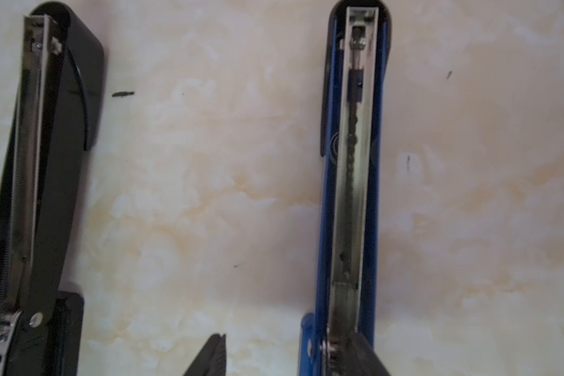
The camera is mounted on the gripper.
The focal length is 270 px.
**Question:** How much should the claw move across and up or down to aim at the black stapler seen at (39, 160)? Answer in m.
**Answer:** 0.113 to the left and 0.043 up

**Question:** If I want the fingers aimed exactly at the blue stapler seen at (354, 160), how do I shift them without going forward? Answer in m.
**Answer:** 0.032 to the right and 0.046 up

